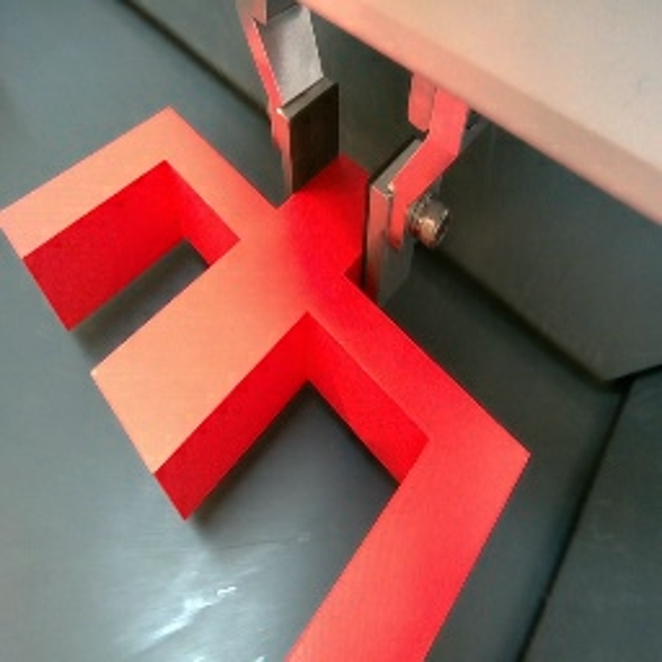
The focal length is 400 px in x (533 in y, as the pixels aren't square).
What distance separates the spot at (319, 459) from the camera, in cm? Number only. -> 14
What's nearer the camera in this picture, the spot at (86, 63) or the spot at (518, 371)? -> spot at (518, 371)
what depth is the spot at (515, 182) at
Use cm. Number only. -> 16
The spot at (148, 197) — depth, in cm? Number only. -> 16
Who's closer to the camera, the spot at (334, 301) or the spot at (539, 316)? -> spot at (334, 301)
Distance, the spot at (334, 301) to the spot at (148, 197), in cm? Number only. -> 8
